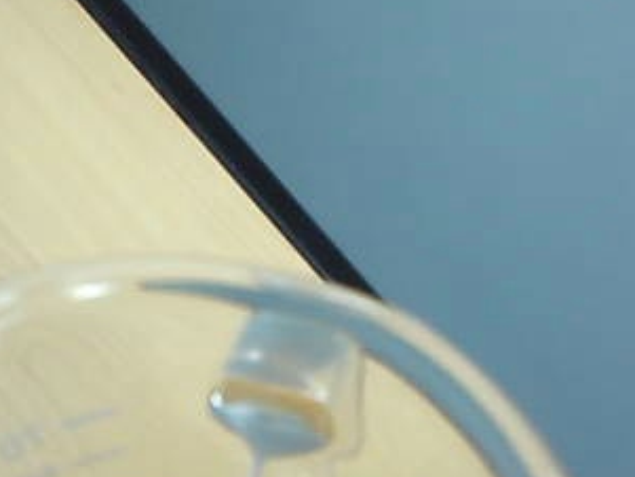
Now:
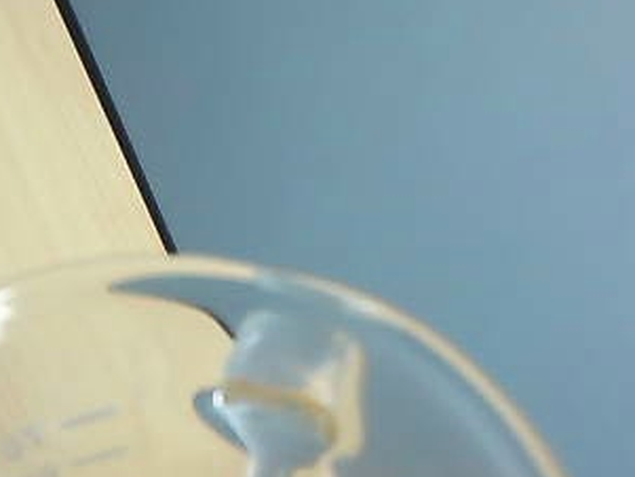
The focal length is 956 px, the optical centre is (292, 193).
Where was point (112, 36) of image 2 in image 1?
[206, 62]
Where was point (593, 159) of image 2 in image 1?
out of view
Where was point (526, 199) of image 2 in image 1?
out of view
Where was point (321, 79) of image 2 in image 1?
[414, 33]
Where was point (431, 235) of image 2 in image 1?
[575, 150]
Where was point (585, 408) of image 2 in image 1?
out of view
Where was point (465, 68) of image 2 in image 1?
out of view
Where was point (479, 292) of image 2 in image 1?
out of view
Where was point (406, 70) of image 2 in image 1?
out of view
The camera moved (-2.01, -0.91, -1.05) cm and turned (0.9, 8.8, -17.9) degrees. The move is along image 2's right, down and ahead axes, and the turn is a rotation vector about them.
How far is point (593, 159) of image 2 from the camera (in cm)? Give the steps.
Same point in image 1: out of view, so can't triangulate
Estimated depth ≈ 144.4 cm
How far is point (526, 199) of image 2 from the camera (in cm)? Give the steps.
Same point in image 1: out of view, so can't triangulate
Estimated depth ≈ 150.6 cm
